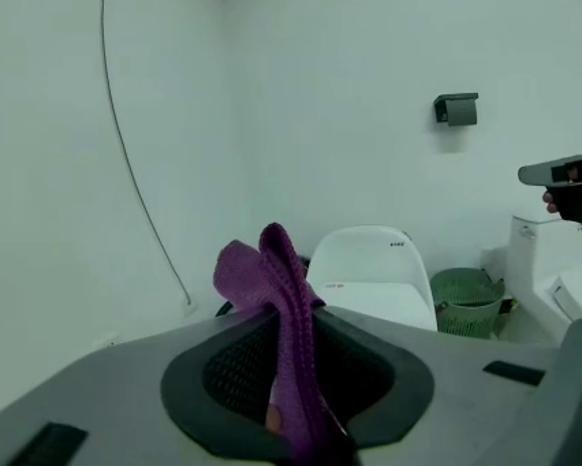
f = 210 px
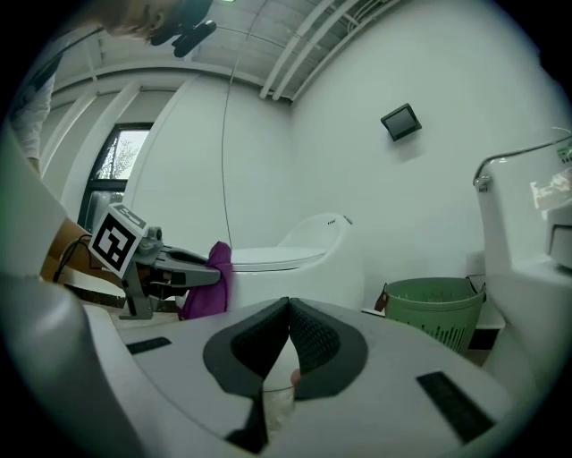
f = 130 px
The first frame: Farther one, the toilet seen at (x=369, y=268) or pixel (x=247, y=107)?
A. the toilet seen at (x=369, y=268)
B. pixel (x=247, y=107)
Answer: B.
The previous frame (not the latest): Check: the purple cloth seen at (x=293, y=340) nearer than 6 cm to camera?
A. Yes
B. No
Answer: B.
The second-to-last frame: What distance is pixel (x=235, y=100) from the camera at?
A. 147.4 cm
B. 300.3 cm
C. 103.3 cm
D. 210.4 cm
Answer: C.
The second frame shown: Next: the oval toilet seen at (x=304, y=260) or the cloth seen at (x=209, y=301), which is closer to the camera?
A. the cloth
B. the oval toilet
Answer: A.
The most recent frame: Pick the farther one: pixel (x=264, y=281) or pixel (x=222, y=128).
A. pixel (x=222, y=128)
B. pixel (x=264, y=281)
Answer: A.
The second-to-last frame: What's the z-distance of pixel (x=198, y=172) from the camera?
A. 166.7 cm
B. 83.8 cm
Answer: B.
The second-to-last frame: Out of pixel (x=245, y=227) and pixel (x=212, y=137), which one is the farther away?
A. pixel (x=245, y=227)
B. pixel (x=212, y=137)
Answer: A.
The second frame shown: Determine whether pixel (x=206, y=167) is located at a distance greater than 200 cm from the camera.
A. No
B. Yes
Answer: A.
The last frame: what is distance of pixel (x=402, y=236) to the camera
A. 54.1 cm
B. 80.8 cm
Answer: A.
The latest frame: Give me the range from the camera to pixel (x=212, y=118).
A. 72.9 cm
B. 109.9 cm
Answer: B.
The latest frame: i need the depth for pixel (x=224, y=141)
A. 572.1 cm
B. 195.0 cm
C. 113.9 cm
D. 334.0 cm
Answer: C.
